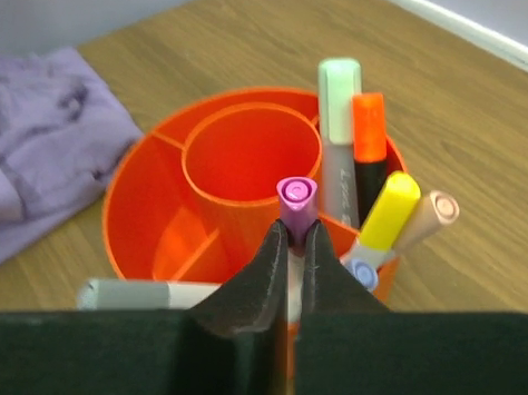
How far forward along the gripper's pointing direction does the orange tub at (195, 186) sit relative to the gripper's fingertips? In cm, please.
Approx. 3.4 centimetres.
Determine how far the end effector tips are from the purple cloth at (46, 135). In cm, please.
Around 27.7 centimetres, I'd say.
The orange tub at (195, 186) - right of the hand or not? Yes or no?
no
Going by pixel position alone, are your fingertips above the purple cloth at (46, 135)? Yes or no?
No.
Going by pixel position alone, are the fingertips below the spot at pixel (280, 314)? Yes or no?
No.
